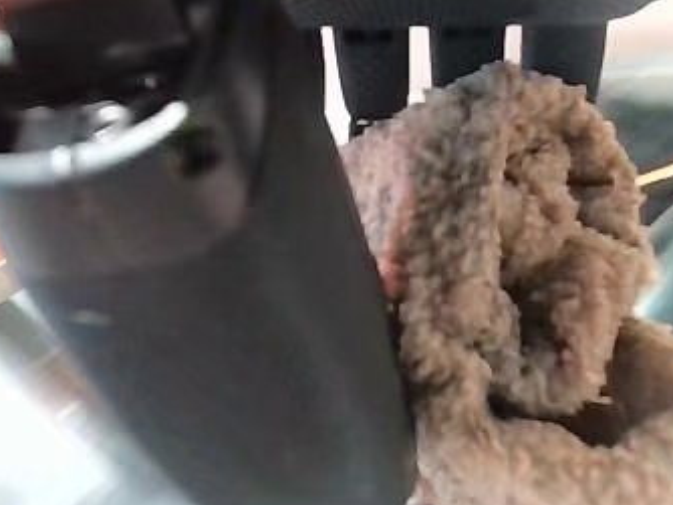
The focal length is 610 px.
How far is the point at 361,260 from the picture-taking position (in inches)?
2.81

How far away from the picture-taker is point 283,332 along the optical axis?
0.06 metres

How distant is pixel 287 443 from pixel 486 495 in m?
0.03

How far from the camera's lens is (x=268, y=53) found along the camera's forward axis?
0.06 meters

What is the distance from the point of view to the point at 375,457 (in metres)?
0.08

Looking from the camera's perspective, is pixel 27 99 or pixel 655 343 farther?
pixel 655 343

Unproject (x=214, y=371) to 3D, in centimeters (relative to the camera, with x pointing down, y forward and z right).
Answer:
(1.2, 6.7, -1.2)

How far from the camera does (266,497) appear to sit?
0.08 m

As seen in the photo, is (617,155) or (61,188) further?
(617,155)

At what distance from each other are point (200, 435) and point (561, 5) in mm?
69

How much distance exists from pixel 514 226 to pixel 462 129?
0.054 ft

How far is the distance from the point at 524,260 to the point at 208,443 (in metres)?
0.05

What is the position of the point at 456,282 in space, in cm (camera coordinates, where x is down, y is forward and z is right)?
(0.4, 8.1, 1.6)

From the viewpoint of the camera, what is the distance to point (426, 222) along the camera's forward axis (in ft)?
0.28

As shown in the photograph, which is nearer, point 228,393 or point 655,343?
point 228,393

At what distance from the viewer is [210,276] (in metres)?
0.06

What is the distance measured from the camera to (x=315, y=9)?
8.0 cm

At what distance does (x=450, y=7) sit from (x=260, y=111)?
3.7 centimetres

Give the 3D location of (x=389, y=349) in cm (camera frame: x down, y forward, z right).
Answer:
(1.2, 8.0, 0.7)

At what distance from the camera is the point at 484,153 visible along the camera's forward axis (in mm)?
85

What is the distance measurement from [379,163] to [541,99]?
0.03m
